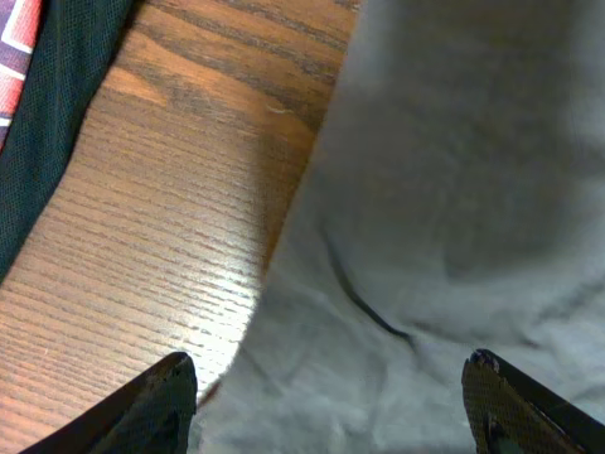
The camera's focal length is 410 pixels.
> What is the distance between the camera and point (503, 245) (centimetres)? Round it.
14 cm.
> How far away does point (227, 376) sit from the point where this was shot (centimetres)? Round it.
15 cm.
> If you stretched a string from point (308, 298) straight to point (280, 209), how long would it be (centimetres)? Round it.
3 cm.
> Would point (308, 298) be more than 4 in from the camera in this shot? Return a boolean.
True
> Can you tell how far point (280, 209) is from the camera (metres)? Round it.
0.14 m.
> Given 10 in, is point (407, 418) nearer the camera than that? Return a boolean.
True
